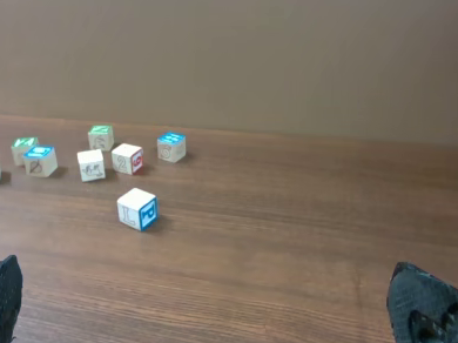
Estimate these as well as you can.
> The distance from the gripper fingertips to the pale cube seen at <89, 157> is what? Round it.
42 cm
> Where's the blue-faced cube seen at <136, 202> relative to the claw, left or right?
Left
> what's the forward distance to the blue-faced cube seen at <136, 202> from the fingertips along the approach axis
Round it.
26 cm
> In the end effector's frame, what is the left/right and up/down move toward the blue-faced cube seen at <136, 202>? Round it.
Left by 7 cm, then down by 15 cm
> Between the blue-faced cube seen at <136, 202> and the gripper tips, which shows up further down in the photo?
The gripper tips
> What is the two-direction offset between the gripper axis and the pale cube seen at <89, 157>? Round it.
Left by 15 cm, then down by 15 cm
